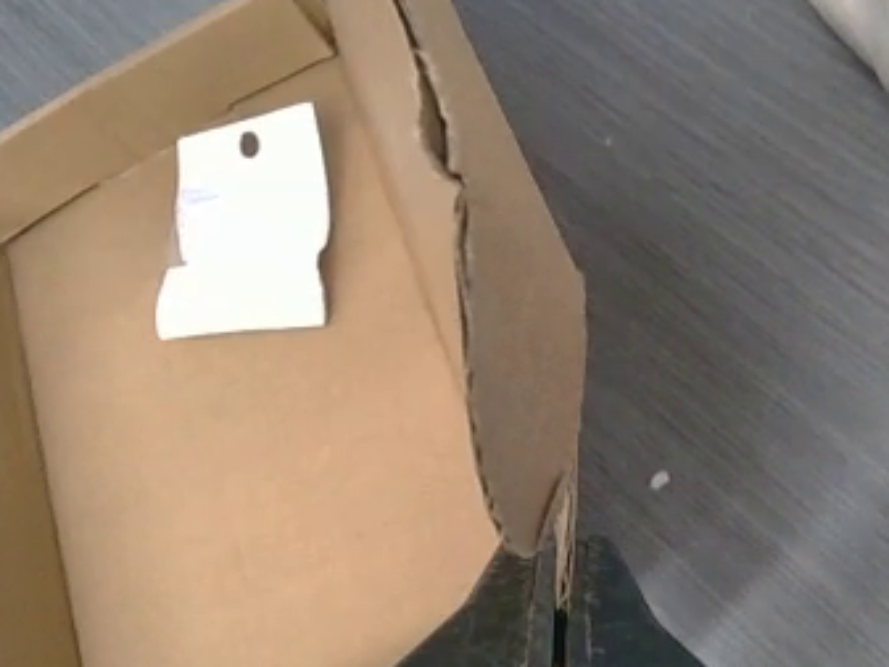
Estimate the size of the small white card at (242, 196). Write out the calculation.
Physical size ≈ 6.3 cm
Edges: (242, 122), (242, 330)
Size in pixels = 330 - 122 = 208 px
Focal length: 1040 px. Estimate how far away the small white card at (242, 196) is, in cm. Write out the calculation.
Distance from the camera = focal length × physical size / size in pixels = 1040 × 6.3 / 208 = 31.5 cm
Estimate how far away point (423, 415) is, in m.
0.277
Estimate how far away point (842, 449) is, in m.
0.259
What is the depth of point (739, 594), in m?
0.261
